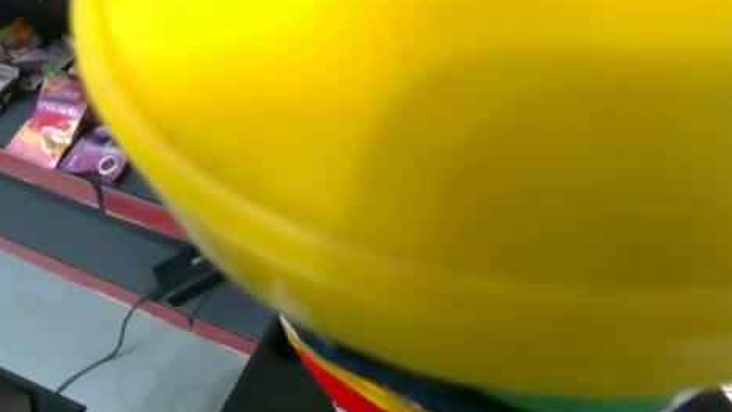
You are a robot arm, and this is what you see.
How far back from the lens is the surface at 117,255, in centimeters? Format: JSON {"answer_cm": 128.8}
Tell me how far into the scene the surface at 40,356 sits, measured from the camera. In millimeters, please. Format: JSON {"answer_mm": 1268}
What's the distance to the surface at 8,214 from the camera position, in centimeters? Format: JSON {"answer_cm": 142.0}
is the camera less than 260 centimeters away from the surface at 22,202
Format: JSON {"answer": true}
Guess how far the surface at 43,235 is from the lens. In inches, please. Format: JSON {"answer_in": 54.0}
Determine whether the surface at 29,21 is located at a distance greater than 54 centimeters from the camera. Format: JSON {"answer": true}
